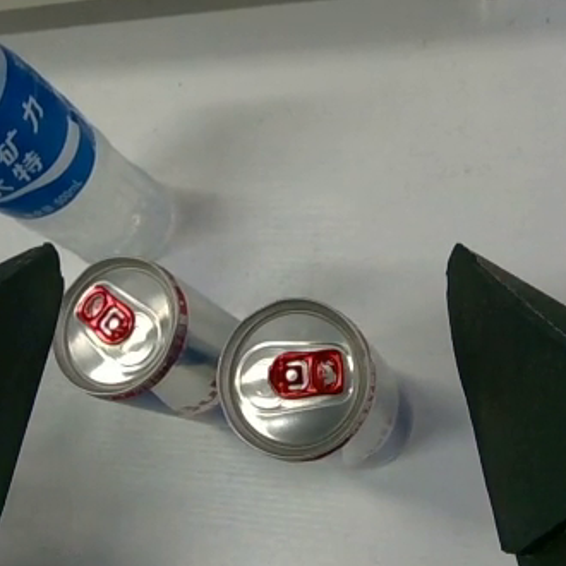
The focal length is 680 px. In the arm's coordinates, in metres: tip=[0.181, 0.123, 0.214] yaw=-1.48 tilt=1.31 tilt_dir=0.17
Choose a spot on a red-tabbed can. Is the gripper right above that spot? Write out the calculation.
Red-tabbed can: pixel (307, 393)
Where the gripper would land: (336, 339)
Error right in the picture ≈ -0.010 m
Error up in the picture ≈ -0.017 m
Picture right, in the arm's axes = (cos(yaw), sin(yaw)) = (cos(-1.48), sin(-1.48)) = (0.091, -0.996)
Picture up, in the arm's axes = (-sin(yaw), cos(yaw)) = (0.996, 0.091)
Move = error right × picture right + error up × picture up = -0.010 × (0.091, -0.996) + (-0.017) × (0.996, 0.091) = (-0.018, 0.008) m
Goal = tip + move = (0.181, 0.123) + (-0.018, 0.008) = (0.163, 0.131) m
Distance to move = √((-0.018)² + 0.008²) = 0.01970 m
Lined up (within 0.02 m)? 0.01970 < 0.02, so yes
